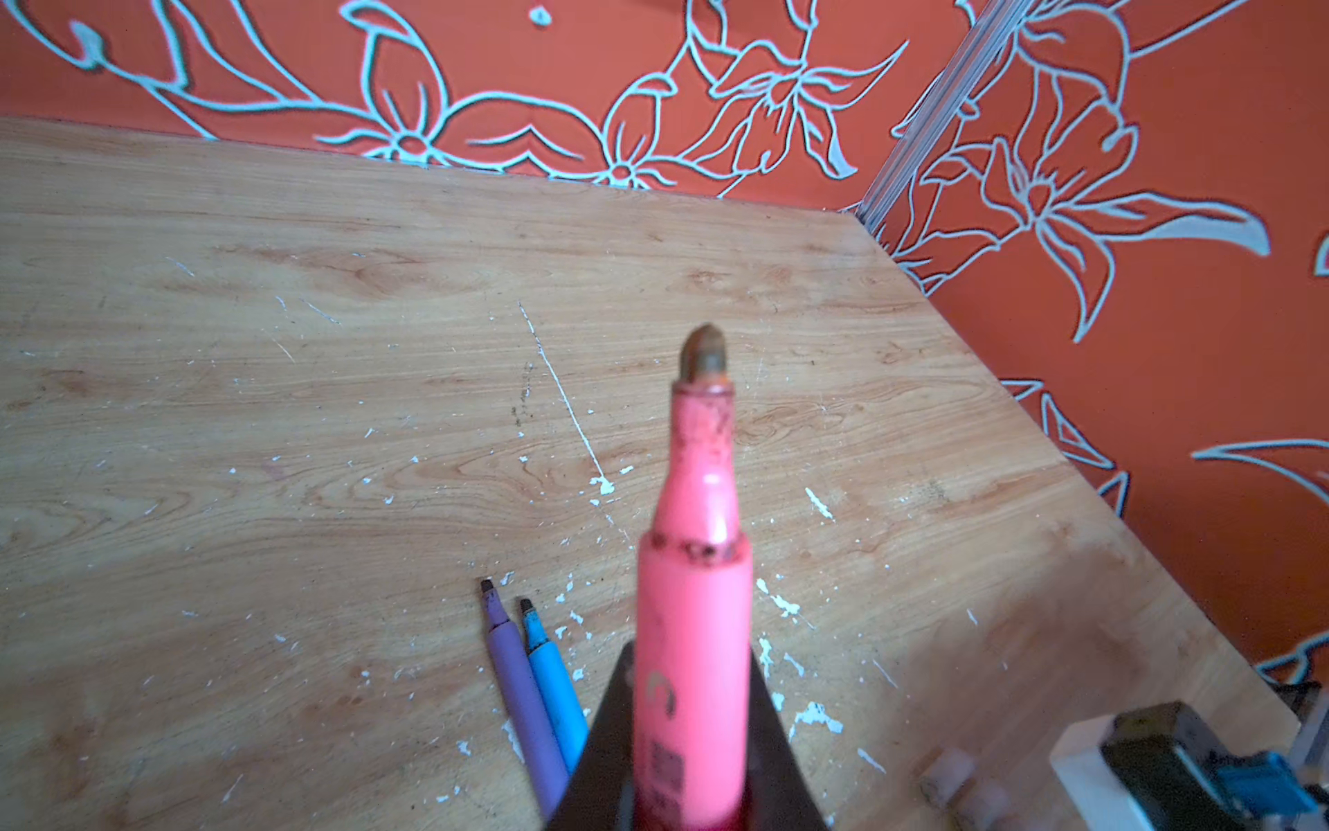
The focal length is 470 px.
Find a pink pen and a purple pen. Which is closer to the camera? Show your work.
Pink pen: pixel (694, 552), depth: about 5.6 cm
Purple pen: pixel (547, 769), depth: about 21.4 cm
Comparison: 5.6 < 21.4
Closer to the camera: pink pen
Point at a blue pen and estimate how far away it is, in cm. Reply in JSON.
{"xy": [542, 650], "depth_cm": 24.2}
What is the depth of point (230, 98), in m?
0.402
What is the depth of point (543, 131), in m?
0.519
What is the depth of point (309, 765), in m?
0.199
